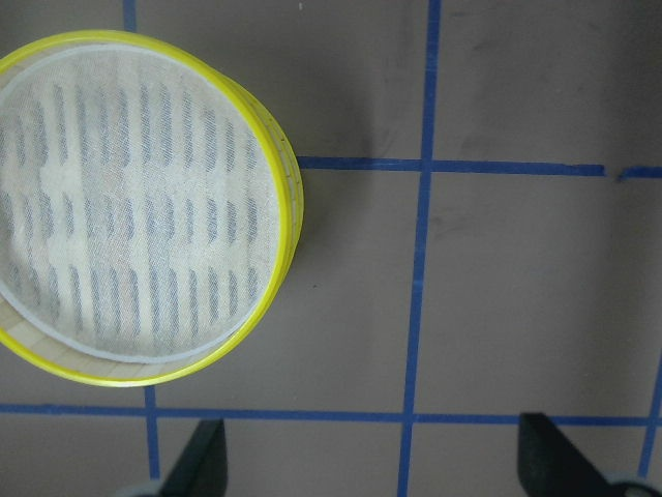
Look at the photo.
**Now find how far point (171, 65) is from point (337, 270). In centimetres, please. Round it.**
The 3D distance between point (337, 270) and point (171, 65) comes to 21 centimetres.

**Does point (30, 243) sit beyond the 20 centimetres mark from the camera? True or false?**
True.

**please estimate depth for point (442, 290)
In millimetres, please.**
In camera coordinates, point (442, 290) has a depth of 426 millimetres.

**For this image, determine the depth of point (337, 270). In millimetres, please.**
In this image, the depth of point (337, 270) is roughly 422 millimetres.

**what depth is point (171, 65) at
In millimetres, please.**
Point (171, 65) appears at a camera distance of 294 millimetres.

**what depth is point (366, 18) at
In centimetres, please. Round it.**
From the viewpoint of this photo, point (366, 18) is 38 centimetres away.

